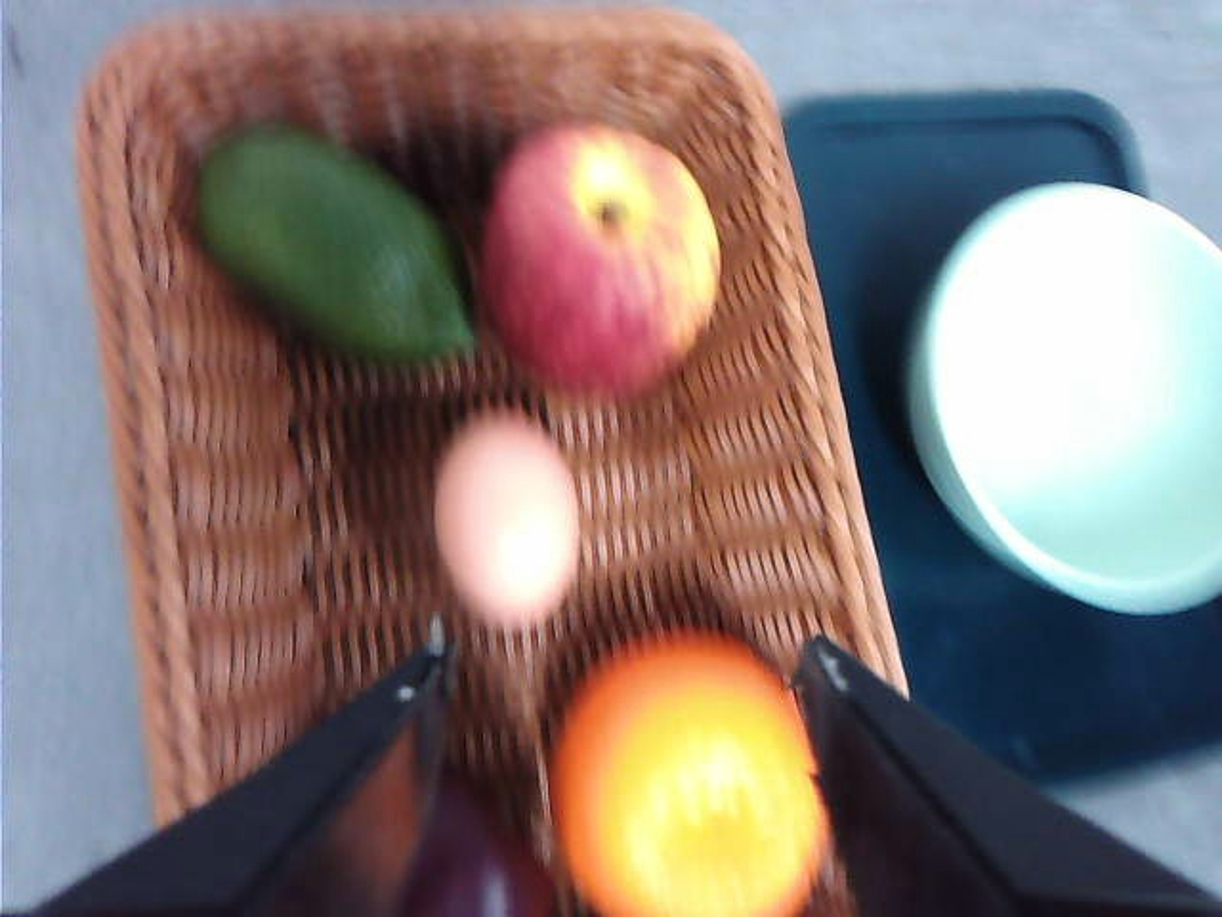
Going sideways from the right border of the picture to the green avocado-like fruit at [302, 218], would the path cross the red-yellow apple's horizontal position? yes
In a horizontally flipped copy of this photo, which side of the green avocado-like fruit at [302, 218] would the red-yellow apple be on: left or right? left
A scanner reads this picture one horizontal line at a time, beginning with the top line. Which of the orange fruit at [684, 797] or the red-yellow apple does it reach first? the red-yellow apple
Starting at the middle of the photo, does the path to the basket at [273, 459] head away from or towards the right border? away from
